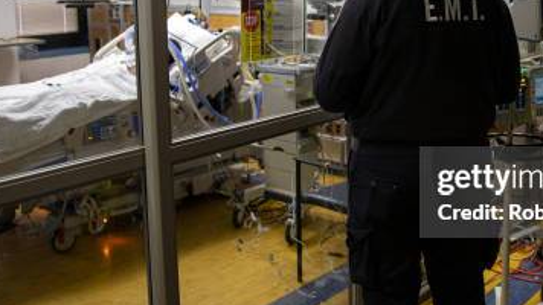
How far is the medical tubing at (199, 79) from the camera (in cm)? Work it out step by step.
Endpoints: (213, 35), (213, 126)
Physical size ≈ 42.1 cm
Apparent size = 126 - 35 = 91 px
Focal length ≈ 720 px
Depth = focal length * physical size / apparent size = 720 * 42.1 / 91 = 333.1 cm
